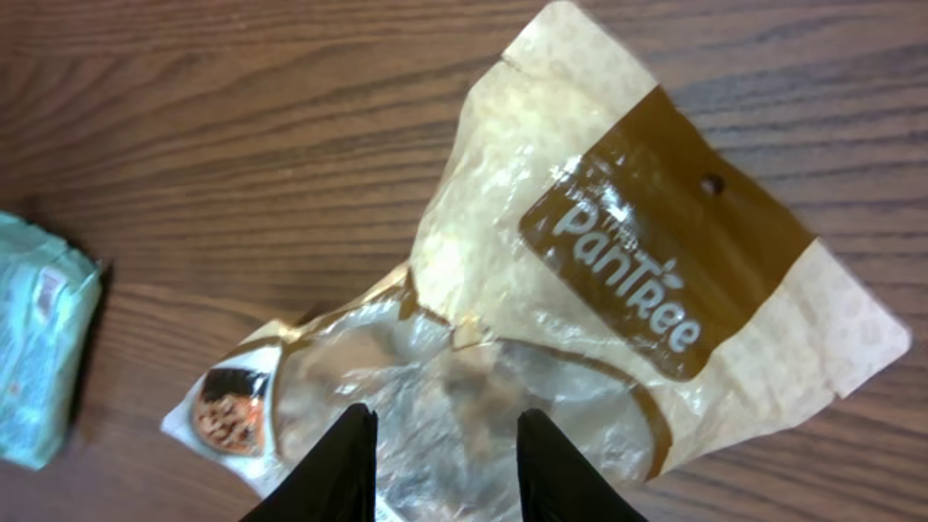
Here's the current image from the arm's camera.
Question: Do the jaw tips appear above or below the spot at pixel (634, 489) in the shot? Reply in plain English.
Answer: The jaw tips appear above the spot at pixel (634, 489) in the shot.

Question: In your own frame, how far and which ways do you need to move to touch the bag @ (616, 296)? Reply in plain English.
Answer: The gripper-frame move from the fingertips to the bag @ (616, 296) is 1.9 in to the right, 0.0 in up and 2.2 in forward.

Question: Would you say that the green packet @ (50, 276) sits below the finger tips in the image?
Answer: No.

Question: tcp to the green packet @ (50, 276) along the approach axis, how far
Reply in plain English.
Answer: Along the tool axis, the green packet sits beyond the tool tip by 5.7 in.

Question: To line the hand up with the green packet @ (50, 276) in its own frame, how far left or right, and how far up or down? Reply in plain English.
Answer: To center the green packet @ (50, 276) on the tool axis, the gripper moves 8.5 in to the left and 1.5 in down.

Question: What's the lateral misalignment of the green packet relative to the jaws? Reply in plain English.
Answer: The arm's lateral step to align the jaws with the green packet is 8.5 in to the left.

